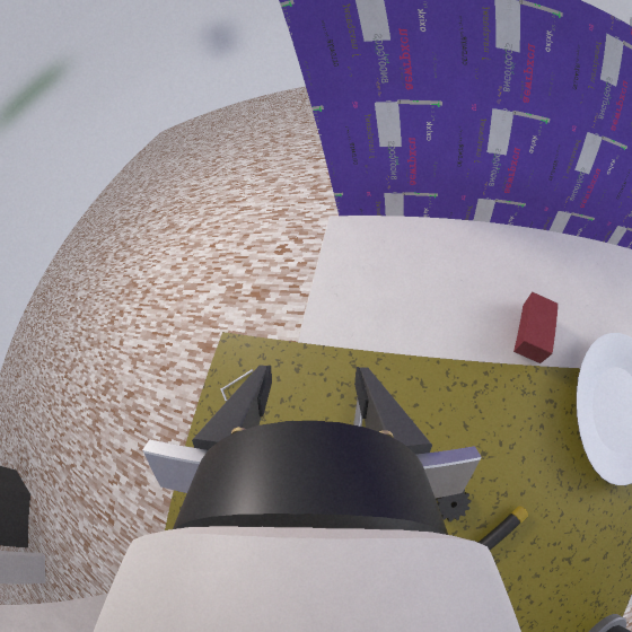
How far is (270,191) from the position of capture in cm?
176.8

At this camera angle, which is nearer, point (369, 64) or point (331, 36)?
point (331, 36)

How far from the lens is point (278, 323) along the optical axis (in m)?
1.220

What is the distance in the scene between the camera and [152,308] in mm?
1480

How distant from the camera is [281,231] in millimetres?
1518

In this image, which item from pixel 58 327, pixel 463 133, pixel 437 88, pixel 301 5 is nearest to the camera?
pixel 301 5

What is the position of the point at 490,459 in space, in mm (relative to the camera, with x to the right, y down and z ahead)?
(191, 158, 236)

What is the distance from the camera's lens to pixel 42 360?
161.8 cm

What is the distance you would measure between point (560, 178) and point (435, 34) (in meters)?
0.345

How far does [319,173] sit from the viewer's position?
5.742 feet

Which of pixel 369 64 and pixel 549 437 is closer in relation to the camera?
pixel 549 437

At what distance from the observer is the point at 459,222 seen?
15.88 inches

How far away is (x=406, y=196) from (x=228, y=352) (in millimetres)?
437

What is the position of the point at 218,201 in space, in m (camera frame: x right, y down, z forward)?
(-0.729, -0.856, 1.879)

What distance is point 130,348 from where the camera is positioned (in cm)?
137.6

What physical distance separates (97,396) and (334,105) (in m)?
1.814

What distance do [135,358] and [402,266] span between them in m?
1.504

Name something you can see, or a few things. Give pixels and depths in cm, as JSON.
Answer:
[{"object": "block", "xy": [536, 328], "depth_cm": 25.9}, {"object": "marker", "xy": [505, 527], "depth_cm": 18.1}, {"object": "gear", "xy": [456, 507], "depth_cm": 21.2}, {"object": "plate", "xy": [605, 405], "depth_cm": 20.6}, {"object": "hex key", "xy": [234, 383], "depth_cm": 35.3}]
